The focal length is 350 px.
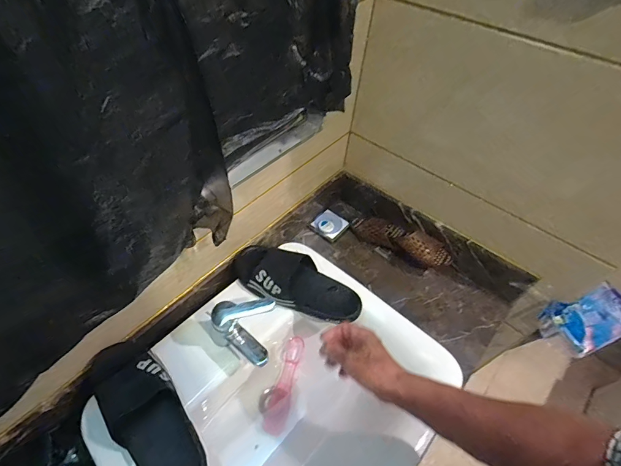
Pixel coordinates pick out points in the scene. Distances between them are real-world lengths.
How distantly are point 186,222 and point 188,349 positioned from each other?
0.279m

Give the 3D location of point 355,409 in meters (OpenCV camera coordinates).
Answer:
(0.083, 0.340, 0.688)

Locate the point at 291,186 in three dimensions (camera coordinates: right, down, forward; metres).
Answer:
(-0.050, -0.112, 0.852)

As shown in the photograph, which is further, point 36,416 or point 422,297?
point 422,297

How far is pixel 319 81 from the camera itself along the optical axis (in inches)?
22.05

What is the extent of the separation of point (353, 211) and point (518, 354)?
1.012 m

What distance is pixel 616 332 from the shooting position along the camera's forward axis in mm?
859

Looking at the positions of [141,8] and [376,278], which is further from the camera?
[376,278]

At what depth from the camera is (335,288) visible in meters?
0.717

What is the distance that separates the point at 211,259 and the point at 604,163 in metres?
0.738

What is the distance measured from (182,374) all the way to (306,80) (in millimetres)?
542

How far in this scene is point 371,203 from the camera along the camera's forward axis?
0.989m

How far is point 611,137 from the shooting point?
61.1 centimetres

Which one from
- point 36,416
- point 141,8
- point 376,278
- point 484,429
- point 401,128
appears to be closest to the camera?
point 141,8

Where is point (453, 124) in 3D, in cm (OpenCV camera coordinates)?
(29.0, -22.4, 75.7)

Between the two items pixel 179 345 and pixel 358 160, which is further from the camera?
pixel 358 160

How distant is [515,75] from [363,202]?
488 mm

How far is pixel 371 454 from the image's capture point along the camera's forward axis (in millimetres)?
640

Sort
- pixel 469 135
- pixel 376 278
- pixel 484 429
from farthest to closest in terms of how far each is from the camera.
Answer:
pixel 376 278 > pixel 469 135 > pixel 484 429

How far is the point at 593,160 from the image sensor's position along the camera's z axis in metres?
0.666

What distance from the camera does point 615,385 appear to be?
4.041 feet

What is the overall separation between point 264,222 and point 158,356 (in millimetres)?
358

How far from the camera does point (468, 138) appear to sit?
0.757m
